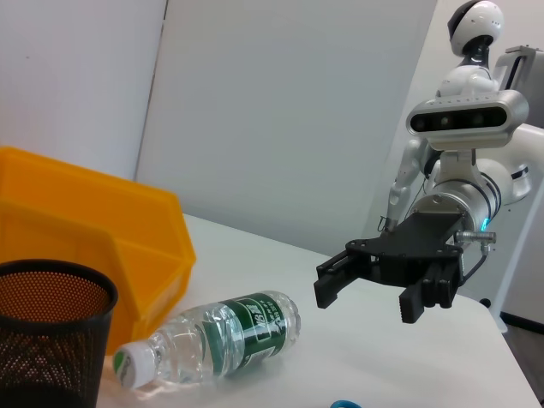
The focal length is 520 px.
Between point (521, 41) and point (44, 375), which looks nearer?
point (44, 375)

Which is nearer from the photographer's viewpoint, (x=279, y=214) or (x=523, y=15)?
(x=279, y=214)

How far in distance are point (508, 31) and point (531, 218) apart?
3.166ft

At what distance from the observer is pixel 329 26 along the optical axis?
795mm

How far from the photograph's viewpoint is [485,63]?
1996 millimetres

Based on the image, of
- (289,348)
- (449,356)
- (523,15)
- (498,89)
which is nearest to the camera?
(289,348)

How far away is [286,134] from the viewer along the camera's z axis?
84.8 centimetres

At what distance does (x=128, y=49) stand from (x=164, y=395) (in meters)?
0.501

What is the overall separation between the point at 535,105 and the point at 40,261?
6.283 ft

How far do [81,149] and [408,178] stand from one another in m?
1.869

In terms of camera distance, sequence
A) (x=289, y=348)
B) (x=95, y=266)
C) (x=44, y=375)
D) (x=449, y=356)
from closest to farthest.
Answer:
1. (x=44, y=375)
2. (x=95, y=266)
3. (x=289, y=348)
4. (x=449, y=356)

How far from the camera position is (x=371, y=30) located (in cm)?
79.3

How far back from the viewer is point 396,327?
0.635m

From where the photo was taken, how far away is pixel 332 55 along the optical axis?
807mm

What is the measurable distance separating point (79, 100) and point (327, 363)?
429mm

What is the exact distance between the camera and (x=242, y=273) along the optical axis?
679 mm

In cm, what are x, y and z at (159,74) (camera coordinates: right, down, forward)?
(-18.1, -21.0, 84.6)

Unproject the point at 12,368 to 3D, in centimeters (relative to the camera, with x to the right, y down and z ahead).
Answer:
(-14.3, 9.1, 28.8)

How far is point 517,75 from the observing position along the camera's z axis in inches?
74.80

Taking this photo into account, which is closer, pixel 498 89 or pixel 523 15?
pixel 498 89

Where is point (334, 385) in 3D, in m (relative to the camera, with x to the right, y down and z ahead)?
(0.057, 0.167, 0.482)

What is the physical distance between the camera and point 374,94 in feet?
2.689

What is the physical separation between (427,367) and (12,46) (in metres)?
0.526
